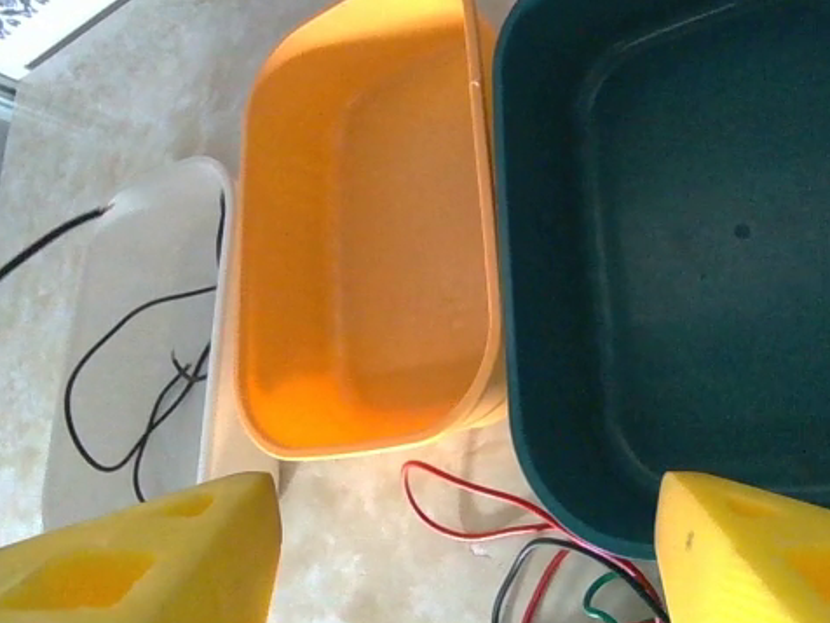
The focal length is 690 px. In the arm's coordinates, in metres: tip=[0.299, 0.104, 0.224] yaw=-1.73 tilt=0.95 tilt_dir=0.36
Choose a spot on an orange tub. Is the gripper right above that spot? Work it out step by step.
Orange tub: at (360, 259)
Spot straight below the gripper: (784, 490)
Offset right in the picture ~ -0.215 m
Offset up in the picture ~ 0.131 m
Picture right, in the arm's axes = (cos(yaw), sin(yaw)) = (cos(-1.73), sin(-1.73)) = (-0.159, -0.987)
Picture up, in the arm's axes = (-sin(yaw), cos(yaw)) = (0.987, -0.159)
Move = offset right * picture right + offset up * picture up = -0.215 * (-0.159, -0.987) + 0.131 * (0.987, -0.159) = (0.163, 0.191) m
Goal = tip + move = (0.299, 0.104) + (0.163, 0.191) = (0.462, 0.295) m
Length of the move = sqrt(0.163**2 + 0.191**2) = 0.251 m
Lined up (within 0.02 m)? 0.251 >= 0.02, so no
